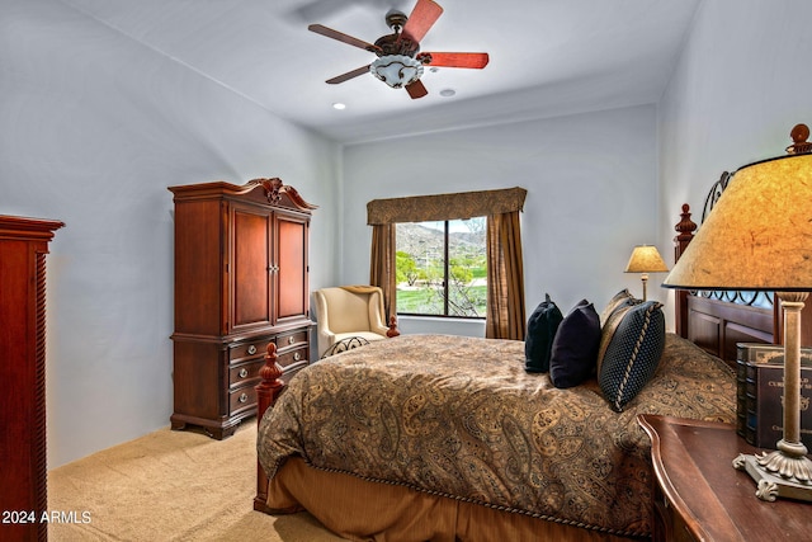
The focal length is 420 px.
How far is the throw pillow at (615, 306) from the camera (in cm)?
240.2
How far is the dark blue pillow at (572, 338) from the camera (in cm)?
181.7
